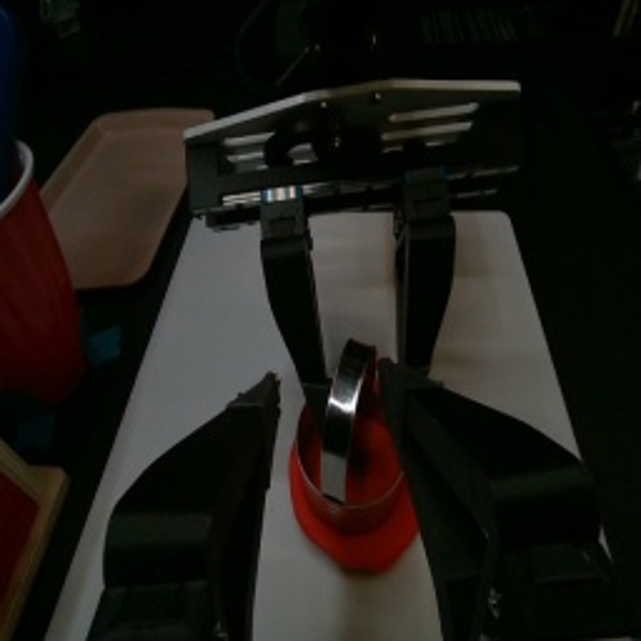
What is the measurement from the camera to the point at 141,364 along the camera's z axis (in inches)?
10.07

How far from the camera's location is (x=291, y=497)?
0.663 feet

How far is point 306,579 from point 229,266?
0.18m

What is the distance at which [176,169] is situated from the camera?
375 millimetres

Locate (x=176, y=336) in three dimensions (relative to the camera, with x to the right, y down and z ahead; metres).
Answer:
(-0.100, 0.006, 0.266)

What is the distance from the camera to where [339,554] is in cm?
17.8

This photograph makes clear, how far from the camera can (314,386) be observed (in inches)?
7.20

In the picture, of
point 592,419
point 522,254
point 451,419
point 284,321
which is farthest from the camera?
point 522,254

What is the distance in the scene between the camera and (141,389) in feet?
0.81

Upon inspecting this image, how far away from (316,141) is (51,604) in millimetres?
203

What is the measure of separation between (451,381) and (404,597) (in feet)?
0.32

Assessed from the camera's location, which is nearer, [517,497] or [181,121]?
[517,497]

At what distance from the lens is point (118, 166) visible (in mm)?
385

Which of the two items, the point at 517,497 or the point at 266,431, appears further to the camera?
the point at 266,431

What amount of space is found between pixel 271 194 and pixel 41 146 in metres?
0.41

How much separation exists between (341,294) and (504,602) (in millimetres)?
214

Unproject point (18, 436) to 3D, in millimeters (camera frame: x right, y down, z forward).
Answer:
(-183, 50, 232)

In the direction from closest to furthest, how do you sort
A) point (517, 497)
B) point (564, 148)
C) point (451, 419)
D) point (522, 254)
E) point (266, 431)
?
point (517, 497) → point (451, 419) → point (266, 431) → point (522, 254) → point (564, 148)

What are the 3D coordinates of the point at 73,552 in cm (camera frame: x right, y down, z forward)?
(-12.7, 8.7, 19.8)

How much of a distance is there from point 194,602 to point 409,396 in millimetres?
69

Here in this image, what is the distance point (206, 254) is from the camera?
0.31 m

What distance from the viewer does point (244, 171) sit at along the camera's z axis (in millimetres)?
161

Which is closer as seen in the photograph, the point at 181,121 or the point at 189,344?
the point at 189,344
